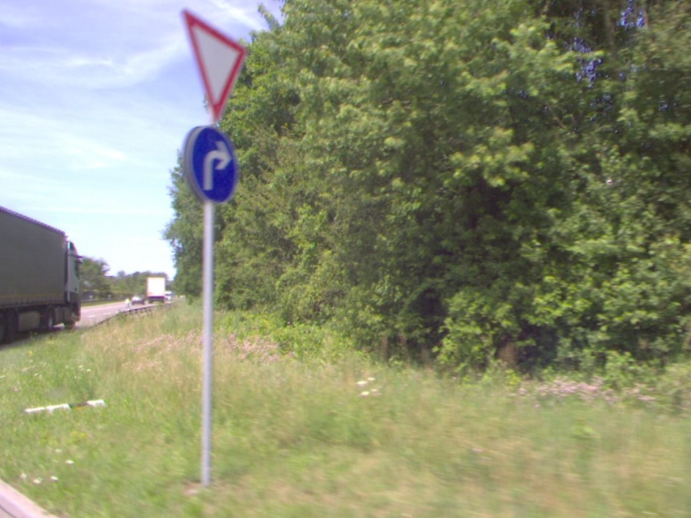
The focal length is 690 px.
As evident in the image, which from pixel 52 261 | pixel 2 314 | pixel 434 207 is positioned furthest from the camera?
pixel 52 261

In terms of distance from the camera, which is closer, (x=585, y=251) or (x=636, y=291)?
(x=636, y=291)

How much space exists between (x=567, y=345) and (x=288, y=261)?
12288 millimetres

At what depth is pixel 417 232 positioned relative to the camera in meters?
12.7

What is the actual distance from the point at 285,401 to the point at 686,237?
23.3 ft

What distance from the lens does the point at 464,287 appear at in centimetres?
1226

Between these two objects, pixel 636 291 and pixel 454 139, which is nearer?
pixel 636 291

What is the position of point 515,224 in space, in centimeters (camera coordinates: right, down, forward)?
(312, -60, 1234)

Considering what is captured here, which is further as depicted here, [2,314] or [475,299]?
[2,314]

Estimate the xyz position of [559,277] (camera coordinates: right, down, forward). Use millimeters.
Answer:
(3620, 289, 11336)

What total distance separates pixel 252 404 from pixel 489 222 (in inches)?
238

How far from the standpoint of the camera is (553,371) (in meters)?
10.5

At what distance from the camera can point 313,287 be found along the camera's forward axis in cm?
1904

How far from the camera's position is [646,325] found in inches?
407

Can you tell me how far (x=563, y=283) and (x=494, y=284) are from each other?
1374mm

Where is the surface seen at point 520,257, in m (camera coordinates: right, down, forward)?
(3.14, -0.02, 12.13)

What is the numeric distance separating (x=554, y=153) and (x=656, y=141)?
1683mm

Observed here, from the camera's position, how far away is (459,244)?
40.4 ft

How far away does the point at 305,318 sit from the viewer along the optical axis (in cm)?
1907

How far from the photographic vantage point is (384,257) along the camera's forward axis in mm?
14210

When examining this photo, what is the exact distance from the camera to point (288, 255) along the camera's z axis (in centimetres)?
2246

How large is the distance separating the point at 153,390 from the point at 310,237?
13.0m

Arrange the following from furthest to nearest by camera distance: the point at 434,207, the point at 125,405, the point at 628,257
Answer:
1. the point at 434,207
2. the point at 628,257
3. the point at 125,405
